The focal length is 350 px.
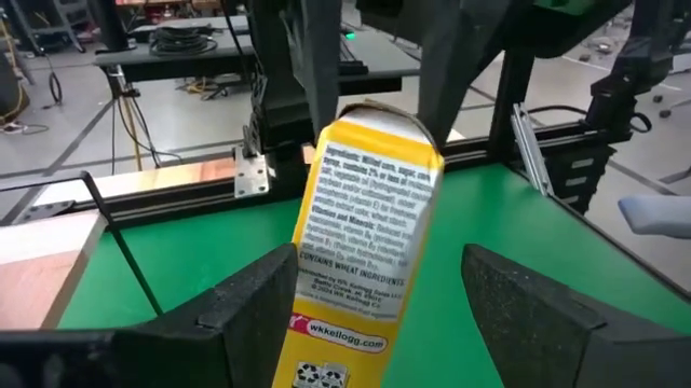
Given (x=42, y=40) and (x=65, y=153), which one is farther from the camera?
(x=42, y=40)

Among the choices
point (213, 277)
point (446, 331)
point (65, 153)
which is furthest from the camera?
point (65, 153)

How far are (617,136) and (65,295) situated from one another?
82.9cm

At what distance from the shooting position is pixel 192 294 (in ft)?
1.287

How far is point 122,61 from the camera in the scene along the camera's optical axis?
799 millimetres

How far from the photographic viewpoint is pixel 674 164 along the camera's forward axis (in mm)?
2220

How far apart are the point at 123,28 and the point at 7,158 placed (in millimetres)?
2742

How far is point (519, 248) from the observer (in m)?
0.433

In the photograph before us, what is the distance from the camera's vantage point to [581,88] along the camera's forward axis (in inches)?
117.30

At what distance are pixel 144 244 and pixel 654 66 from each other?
82.5cm

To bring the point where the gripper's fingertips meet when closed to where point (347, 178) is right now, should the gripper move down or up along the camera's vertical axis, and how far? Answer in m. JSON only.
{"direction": "up", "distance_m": 0.024}

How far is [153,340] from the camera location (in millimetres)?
41

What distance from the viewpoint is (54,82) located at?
3817 mm

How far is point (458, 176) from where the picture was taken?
57.9cm

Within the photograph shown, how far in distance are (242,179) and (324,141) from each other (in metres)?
0.484

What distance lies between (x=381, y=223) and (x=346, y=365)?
49 mm

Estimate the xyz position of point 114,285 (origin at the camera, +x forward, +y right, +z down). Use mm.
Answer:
(407, -274, 103)

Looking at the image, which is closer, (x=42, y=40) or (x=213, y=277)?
(x=213, y=277)

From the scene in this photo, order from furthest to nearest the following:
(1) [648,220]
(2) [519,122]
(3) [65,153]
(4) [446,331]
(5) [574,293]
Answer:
(3) [65,153] > (1) [648,220] > (2) [519,122] > (4) [446,331] > (5) [574,293]

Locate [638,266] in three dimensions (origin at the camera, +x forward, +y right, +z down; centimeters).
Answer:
(40.0, 33.6, 8.0)

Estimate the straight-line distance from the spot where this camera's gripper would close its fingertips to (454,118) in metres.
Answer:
0.052

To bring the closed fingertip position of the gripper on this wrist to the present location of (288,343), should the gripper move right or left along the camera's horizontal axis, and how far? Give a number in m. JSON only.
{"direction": "left", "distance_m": 0.029}

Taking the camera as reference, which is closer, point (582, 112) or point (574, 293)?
point (574, 293)

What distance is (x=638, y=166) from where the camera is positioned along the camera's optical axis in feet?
7.302

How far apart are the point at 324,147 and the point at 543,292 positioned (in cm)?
6.4

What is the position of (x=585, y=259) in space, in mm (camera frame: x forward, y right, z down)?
(413, 283, 74)

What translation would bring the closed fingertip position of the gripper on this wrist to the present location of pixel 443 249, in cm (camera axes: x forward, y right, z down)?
(32.7, 10.8, 4.6)
